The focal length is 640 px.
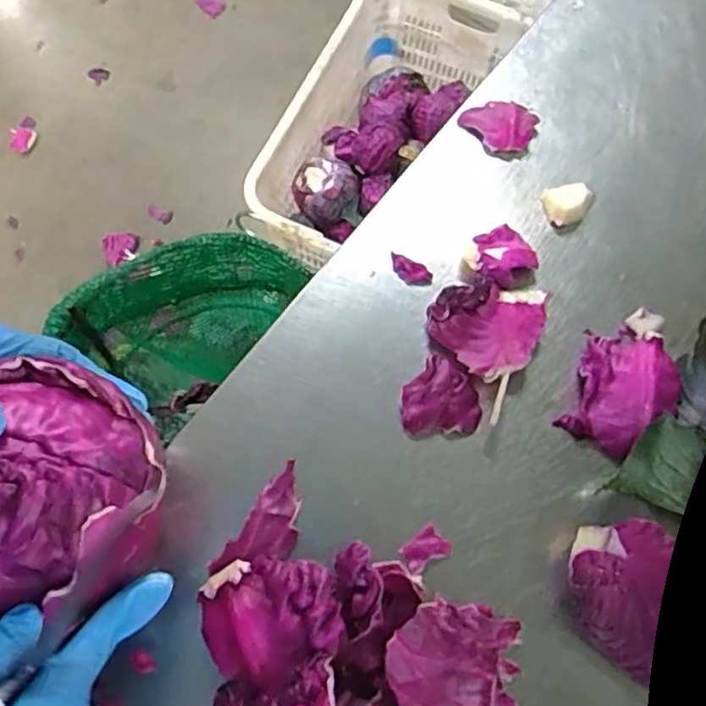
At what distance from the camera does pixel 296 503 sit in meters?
0.40

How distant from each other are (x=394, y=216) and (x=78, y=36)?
1472 mm

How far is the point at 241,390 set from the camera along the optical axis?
42.8cm

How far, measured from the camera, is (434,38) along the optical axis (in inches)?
52.65

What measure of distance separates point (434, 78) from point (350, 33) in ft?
0.69

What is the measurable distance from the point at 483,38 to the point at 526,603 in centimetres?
118.9

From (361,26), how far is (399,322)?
1071 millimetres

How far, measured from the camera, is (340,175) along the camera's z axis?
1.21 metres

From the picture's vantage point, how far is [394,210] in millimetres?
465

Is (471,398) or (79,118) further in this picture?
(79,118)

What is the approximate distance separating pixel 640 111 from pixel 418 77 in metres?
0.94

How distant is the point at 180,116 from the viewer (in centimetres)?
148.7

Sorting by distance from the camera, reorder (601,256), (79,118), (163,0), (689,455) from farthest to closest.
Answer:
(163,0) → (79,118) → (601,256) → (689,455)

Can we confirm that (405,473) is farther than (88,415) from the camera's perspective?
Yes

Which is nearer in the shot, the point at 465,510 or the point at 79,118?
the point at 465,510

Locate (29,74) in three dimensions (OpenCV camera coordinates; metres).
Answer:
(-0.768, -0.661, 1.521)

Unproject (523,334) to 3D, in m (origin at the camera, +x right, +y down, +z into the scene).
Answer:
(0.113, -0.012, 0.424)

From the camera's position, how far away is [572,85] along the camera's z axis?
511 mm

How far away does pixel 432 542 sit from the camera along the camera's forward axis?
388 mm

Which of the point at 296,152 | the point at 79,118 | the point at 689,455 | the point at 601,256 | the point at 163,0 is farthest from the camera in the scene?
the point at 163,0

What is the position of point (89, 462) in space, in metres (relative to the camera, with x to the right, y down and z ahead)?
(-0.123, 0.051, 0.299)

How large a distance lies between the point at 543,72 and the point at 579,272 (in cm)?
18.1

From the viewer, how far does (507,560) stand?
0.39 metres
